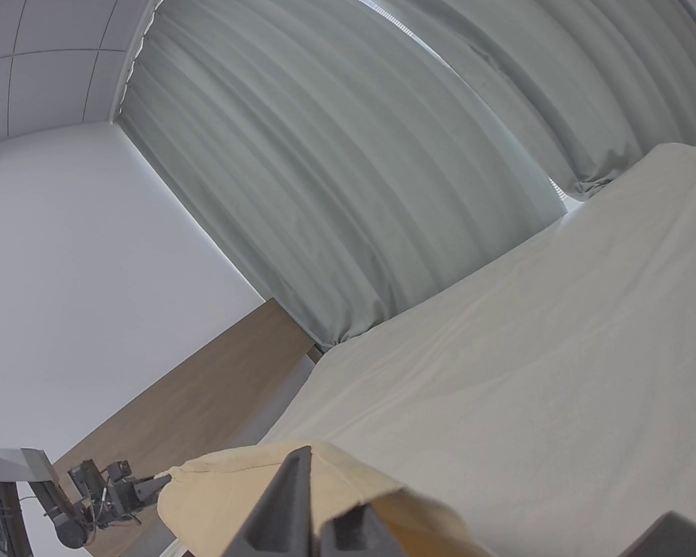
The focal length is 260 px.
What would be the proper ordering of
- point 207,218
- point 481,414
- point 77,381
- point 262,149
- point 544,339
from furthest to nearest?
point 207,218 → point 262,149 → point 77,381 → point 544,339 → point 481,414

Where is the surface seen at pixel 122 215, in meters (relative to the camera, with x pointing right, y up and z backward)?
(-1.321, 0.428, -1.201)

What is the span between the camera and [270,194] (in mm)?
1314

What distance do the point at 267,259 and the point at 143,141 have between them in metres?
1.337

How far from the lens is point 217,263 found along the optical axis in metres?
1.500

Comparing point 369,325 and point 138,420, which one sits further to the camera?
point 369,325

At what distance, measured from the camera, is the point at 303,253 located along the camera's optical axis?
4.527 feet

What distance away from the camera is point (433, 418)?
48.1 cm

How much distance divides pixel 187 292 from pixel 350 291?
35.37 inches

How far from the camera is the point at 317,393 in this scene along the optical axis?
1029 mm

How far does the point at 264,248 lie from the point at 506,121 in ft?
4.270

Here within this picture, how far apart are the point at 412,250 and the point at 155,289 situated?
1301 mm

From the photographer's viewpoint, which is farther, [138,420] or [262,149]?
[262,149]

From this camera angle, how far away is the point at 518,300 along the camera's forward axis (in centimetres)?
64.1

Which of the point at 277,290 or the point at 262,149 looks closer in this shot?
the point at 262,149

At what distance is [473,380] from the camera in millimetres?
505

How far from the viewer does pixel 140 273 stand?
1118 millimetres

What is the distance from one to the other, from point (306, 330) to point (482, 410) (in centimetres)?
122.7

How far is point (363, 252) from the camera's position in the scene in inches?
50.60

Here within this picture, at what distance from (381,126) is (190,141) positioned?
114.4cm

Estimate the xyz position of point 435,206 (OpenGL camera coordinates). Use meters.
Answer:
(0.366, 0.299, -1.062)

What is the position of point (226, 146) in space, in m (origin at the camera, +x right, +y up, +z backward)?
(-0.644, 0.751, -1.277)

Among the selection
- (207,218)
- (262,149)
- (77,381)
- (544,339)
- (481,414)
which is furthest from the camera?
(207,218)
